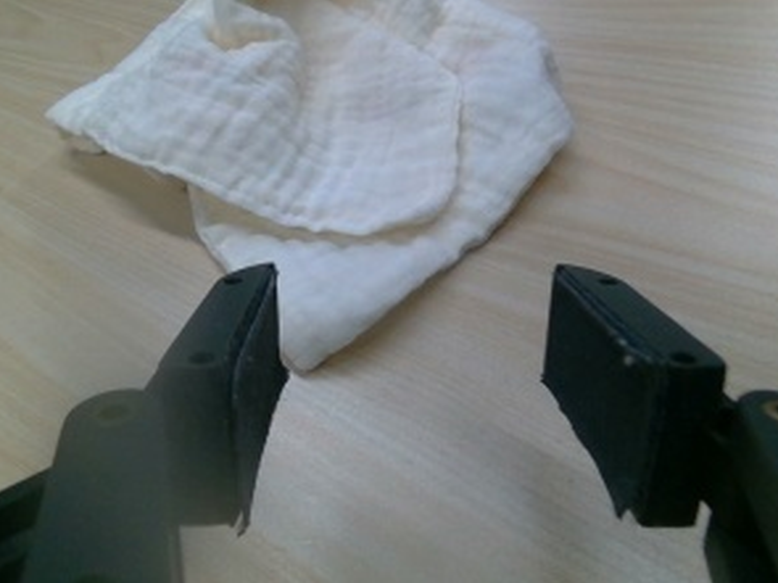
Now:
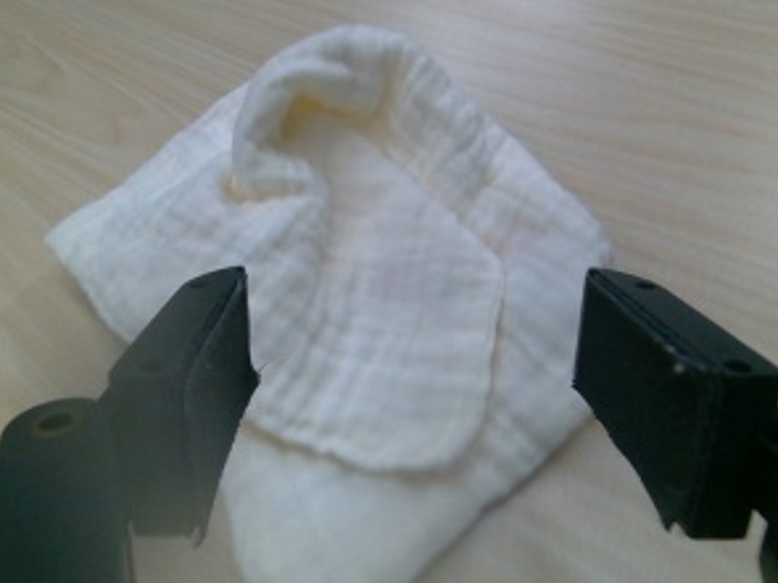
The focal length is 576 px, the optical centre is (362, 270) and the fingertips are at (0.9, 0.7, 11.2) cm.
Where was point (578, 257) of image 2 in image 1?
[521, 51]
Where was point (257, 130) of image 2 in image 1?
out of view
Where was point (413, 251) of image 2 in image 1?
[380, 77]
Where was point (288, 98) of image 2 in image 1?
out of view
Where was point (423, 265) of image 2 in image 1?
[390, 86]
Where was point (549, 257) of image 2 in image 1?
[497, 58]
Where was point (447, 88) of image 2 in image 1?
out of view
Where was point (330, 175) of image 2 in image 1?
[302, 33]
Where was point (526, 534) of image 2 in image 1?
[502, 268]
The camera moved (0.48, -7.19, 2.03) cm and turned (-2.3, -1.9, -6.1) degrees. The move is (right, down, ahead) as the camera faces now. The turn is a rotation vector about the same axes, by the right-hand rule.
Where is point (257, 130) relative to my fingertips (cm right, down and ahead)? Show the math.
Match in image 1: out of view, so can't triangulate
Depth ≈ 18.1 cm
Right of the camera = (x − centre x) × depth / focal length = (257 − 362) × 18.1 / 576 = -3.3 cm
Down from the camera = (y − centre y) × depth / focal length = (130 − 270) × 18.1 / 576 = -4.4 cm
Offset = (right, down, depth) − fingertips = (-3.3, -4.4, 18.1) − (0.9, 0.7, 11.2) = (-4.2, -5.1, 6.9) cm
Is that point where the fingertips would close? no
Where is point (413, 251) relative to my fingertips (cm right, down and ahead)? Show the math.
Match in image 1: (380, 77)
Lens distortion: small
Corrected for the turn = (380, 77) rotated by (2.3, 1.9, 6.1) degrees = (422, 55)
Parallax in y = 55 − 251 = -196 px
Pixels from centre = 55 − 270 = -215 px
Depth = (focal length × move down − pixels from centre × move ahead) / parallax = (576 × (-7.19) − (-215) × 2.03) / (-196) = (-4141.44 − (-436.45)) / (-196) = -3704.99 / (-196) = 18.9 cm
Right of the camera = (x − centre x) × depth / focal length = (413 − 362) × 18.9 / 576 = 1.7 cm
Down from the camera = (y − centre y) × depth / focal length = (251 − 270) × 18.9 / 576 = -0.6 cm
Offset = (right, down, depth) − fingertips = (1.7, -0.6, 18.9) − (0.9, 0.7, 11.2) = (0.8, -1.3, 7.7) cm
Is that point where the fingertips would close? no
